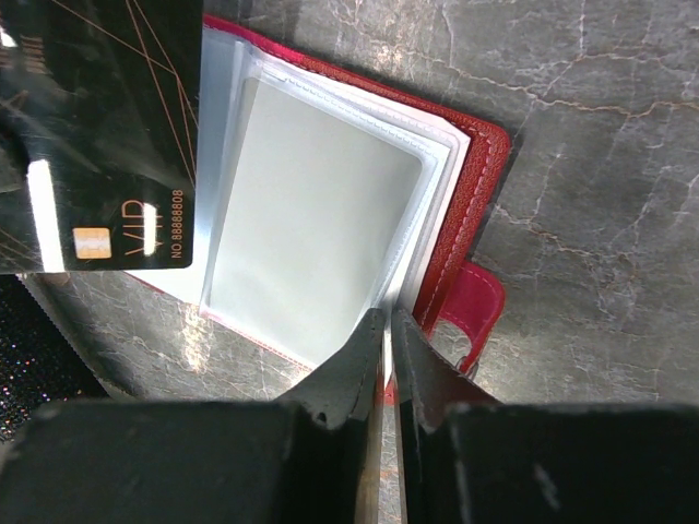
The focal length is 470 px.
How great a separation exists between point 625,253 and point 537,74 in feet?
0.17

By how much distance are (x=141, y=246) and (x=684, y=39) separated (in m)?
0.15

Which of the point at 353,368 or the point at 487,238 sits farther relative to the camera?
the point at 487,238

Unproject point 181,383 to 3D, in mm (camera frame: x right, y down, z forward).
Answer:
(-76, 56, 222)

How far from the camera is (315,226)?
0.475 feet

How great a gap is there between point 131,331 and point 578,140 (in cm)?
19.8

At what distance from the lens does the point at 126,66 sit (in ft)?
0.38

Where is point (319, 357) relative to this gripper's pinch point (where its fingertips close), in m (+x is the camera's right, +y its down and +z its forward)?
(-0.023, 0.016, 0.018)

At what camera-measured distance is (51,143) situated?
120 millimetres

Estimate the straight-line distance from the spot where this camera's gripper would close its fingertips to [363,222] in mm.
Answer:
32

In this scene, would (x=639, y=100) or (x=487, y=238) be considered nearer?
(x=639, y=100)

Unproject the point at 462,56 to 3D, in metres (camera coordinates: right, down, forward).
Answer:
(0.028, -0.051, 0.114)

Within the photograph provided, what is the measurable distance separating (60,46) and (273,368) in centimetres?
12.6

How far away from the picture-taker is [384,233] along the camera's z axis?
0.14 m

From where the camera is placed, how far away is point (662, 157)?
10.4 cm

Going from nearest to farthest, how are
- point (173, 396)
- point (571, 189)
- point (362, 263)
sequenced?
point (571, 189)
point (362, 263)
point (173, 396)

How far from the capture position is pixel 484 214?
12.8 cm

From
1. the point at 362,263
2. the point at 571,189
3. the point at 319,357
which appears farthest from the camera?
the point at 319,357

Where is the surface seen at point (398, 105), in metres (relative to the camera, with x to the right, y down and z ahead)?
(0.013, -0.040, 0.121)

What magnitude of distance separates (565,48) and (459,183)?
40 millimetres

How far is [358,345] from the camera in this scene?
10.9 centimetres

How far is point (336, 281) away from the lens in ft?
0.49

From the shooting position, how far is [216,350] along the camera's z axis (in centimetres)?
20.1

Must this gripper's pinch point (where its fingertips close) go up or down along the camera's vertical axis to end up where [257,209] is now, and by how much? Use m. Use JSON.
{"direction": "up", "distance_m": 0.034}

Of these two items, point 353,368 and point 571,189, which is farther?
point 571,189

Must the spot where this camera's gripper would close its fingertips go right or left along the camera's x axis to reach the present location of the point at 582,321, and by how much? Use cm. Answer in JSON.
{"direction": "right", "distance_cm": 5.4}

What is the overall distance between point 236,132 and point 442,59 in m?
0.06
